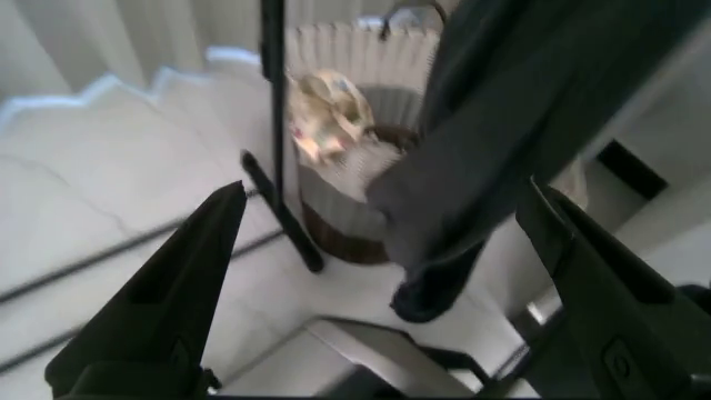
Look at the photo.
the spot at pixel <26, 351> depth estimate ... 69 centimeters
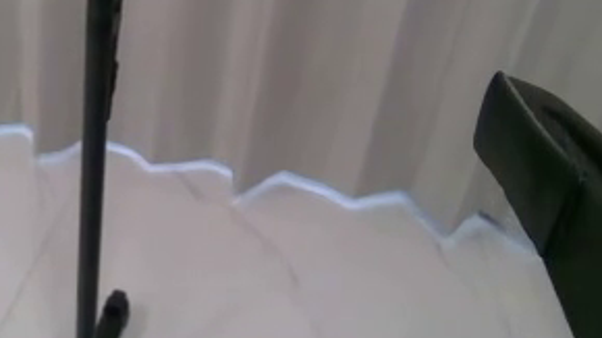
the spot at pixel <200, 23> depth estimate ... 122 centimeters
